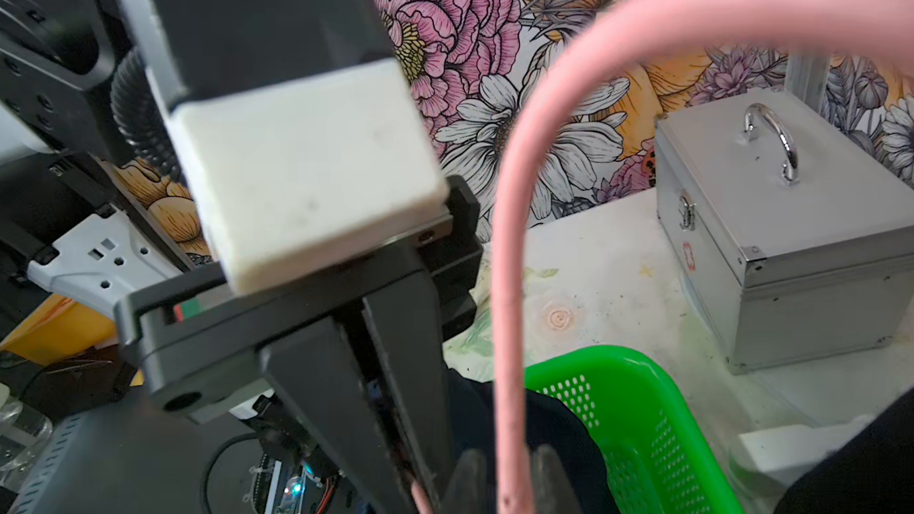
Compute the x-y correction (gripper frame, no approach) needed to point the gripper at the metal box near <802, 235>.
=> You'd move 24.6 cm right and 9.2 cm down.
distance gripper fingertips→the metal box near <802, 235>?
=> Around 37.5 cm, I'd say.
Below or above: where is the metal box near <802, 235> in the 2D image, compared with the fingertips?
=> In the 2D image, the metal box near <802, 235> is above the fingertips.
